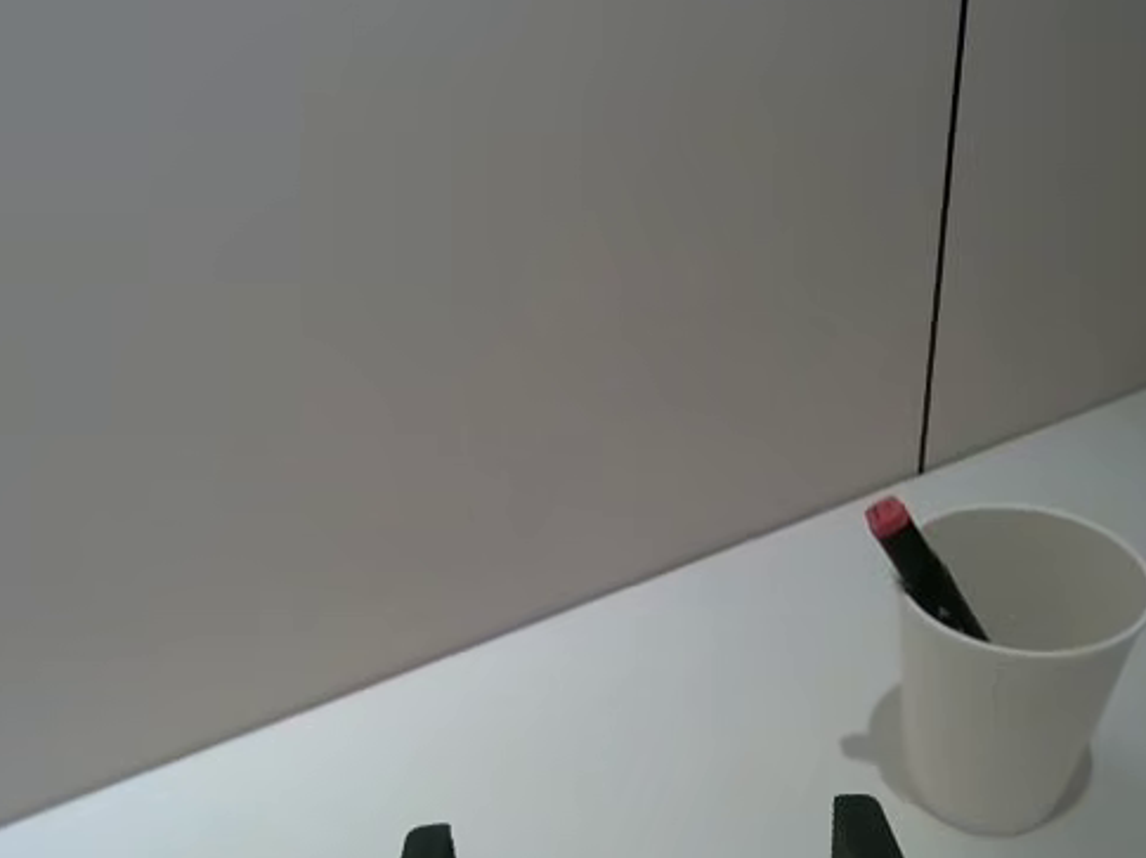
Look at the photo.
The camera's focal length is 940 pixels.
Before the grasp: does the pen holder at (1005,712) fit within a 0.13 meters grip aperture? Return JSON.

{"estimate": true}

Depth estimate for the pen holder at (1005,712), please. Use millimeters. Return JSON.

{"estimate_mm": 322}

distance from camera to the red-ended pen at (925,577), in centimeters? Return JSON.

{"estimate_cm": 32.1}

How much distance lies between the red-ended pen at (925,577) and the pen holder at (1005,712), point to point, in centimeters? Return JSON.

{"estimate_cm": 5.5}

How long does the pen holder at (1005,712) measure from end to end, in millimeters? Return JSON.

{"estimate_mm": 131}

